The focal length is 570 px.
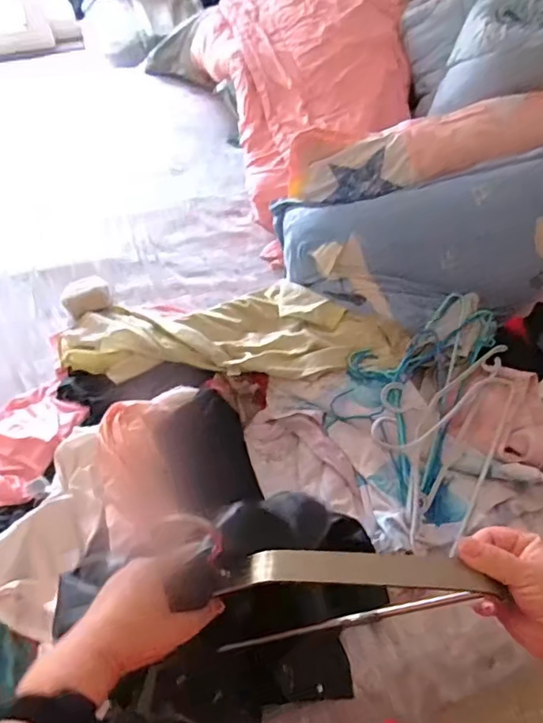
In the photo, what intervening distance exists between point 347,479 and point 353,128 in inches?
32.57

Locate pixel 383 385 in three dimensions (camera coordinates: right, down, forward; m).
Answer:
(0.218, 0.051, 1.092)

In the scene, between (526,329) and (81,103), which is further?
(81,103)

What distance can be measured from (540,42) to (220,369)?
90.4cm

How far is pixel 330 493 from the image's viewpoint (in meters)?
1.026

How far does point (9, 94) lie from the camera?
6.278ft

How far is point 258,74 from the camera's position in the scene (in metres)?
1.487

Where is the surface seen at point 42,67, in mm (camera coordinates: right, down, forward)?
(-774, -982, 2101)

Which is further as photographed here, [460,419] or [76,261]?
[76,261]

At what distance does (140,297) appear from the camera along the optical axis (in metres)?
1.276

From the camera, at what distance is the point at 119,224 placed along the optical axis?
1.424 meters

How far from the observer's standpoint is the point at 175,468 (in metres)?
1.008

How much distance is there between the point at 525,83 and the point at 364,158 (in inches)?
15.62

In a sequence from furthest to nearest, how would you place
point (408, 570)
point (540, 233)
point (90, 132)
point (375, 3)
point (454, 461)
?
point (90, 132) → point (375, 3) → point (540, 233) → point (454, 461) → point (408, 570)

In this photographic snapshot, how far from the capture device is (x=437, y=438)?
1.058 metres

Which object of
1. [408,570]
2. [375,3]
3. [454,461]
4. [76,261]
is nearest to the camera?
[408,570]

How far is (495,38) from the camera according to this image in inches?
46.51

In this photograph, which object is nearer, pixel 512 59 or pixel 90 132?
pixel 512 59

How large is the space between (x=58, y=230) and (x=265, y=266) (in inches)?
19.79

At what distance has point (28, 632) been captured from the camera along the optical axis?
32.10 inches

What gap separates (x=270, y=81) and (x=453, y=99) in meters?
0.441

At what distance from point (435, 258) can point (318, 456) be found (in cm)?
47.0

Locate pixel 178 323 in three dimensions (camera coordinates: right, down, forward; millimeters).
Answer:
(-187, -71, 1174)
